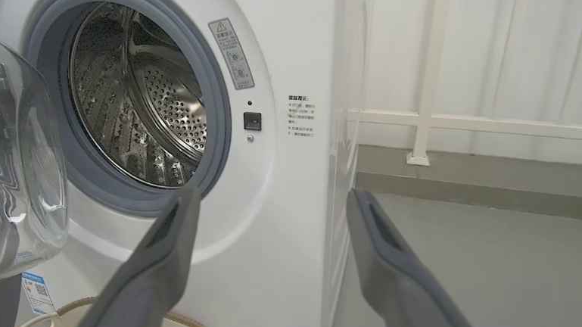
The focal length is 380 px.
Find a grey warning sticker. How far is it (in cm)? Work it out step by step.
Location: (222, 32)
Edge pixels: (218, 19), (247, 88)
Size in pixels = sqrt((247 - 218)^2 + (88 - 19)^2) = 75 px
Physical size: about 8.0 cm
Distance = focal length * physical size / size in pixels = 380 * 8.0 / 75 = 40.5 cm
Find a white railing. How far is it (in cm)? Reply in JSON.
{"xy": [424, 119], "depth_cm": 111.2}
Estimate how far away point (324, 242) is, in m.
0.44
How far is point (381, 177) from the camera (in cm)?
111.2
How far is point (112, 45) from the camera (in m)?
0.64
